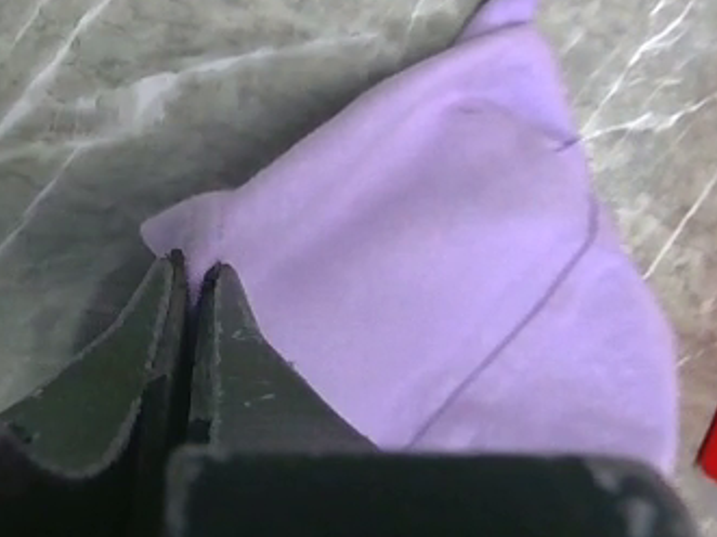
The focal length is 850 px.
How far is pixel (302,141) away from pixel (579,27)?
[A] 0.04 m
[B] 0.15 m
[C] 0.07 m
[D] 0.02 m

B

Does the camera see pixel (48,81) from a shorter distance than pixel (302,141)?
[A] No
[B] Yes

B

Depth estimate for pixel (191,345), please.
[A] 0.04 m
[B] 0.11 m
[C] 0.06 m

B

